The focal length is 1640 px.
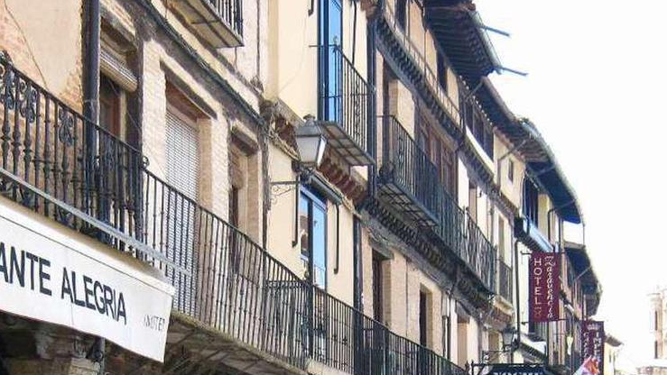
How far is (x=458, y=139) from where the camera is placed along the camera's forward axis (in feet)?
102

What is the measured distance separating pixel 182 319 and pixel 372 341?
29.8 feet

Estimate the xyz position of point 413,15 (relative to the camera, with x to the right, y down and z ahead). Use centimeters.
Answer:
(137, -293, 2803)

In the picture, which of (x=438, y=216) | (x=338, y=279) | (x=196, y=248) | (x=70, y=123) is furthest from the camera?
(x=438, y=216)

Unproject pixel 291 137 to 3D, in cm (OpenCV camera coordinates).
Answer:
(-48, -58, 1891)

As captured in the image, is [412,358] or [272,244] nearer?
[272,244]

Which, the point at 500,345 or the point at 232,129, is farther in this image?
the point at 500,345

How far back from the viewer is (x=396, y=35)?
84.2 ft

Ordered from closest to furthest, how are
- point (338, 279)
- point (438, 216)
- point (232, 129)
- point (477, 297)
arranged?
point (232, 129), point (338, 279), point (438, 216), point (477, 297)

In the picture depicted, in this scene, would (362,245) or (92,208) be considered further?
(362,245)

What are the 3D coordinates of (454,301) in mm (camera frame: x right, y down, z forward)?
(2244, 2118, 30461)

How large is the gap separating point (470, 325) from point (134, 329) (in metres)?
22.2

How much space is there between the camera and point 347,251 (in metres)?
22.2

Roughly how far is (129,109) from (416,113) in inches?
533

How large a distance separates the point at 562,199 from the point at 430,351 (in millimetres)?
22049

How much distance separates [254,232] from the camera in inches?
697

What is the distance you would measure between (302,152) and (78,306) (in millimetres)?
9081

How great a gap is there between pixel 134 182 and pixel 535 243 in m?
29.9

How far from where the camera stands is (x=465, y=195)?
31921 millimetres

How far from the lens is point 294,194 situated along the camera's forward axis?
19076 millimetres

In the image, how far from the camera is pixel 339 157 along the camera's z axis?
2092cm

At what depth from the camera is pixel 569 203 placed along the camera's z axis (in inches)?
1849

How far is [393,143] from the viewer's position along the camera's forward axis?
24.0 m
